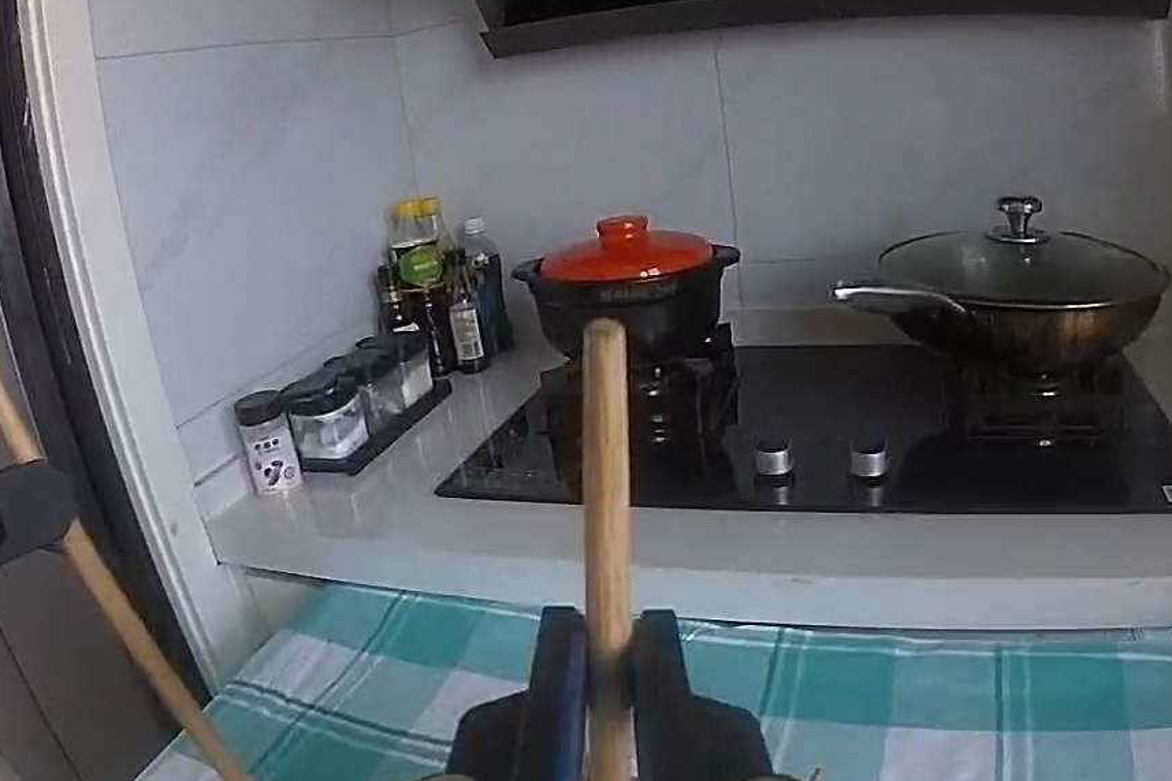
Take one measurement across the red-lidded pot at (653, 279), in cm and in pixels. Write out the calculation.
Actual span ≈ 21.5 cm
Opposite edges: (519, 281), (719, 291)
Span in the image = √((719 − 519)² + (291 − 281)²) = 200 px
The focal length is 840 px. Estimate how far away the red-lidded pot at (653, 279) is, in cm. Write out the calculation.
Depth = focal length × actual span ÷ span in the image = 840 × 21.5 ÷ 200 = 90.3 cm
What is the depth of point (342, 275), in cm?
107.7
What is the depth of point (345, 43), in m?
1.05
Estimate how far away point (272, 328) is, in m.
0.95
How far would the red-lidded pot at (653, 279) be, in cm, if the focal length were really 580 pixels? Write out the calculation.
Depth = focal length × actual span ÷ span in the image = 580 × 21.5 ÷ 200 = 62.4 cm
